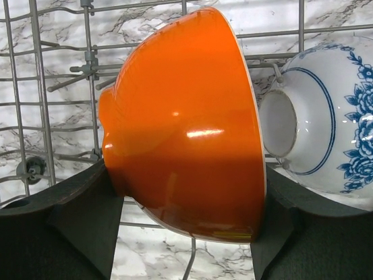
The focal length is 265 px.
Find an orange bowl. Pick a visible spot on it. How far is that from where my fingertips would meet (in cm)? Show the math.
Where the fingertips would meet: at (184, 155), depth ≈ 14.9 cm
Orange bowl: at (181, 125), depth ≈ 9.6 cm
Forward = object depth - fingertip depth = 9.6 - 14.9 = -5.3 cm
Right of the fingertips ≈ 0.1 cm
Down from the fingertips ≈ -1.7 cm
Straight-line distance = √(forward² + right² + down²) = √((-5.3)² + 0.1² + (-1.7)²) = 5.6 cm
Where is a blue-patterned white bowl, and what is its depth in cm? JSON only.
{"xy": [349, 119], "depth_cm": 14.8}
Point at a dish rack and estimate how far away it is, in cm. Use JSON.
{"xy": [87, 57], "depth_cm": 28.3}
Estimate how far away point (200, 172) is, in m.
0.096
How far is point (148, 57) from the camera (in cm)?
10.8
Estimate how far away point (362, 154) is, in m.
0.149
